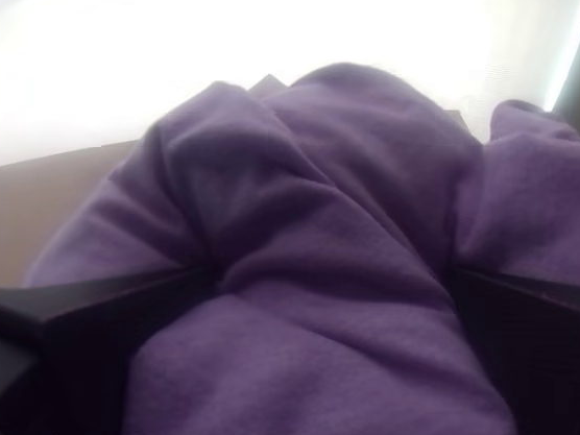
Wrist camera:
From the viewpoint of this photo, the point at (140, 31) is 37.3 cm away.
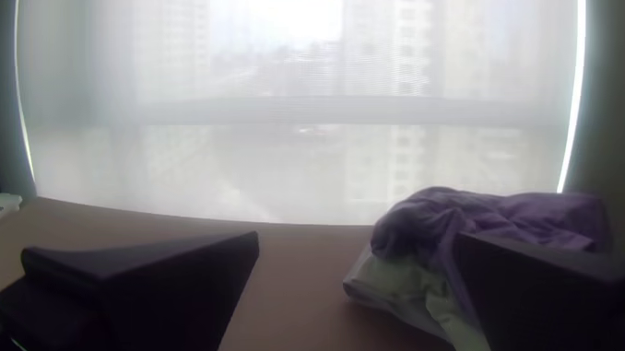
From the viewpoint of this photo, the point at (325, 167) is 76.7 cm away.
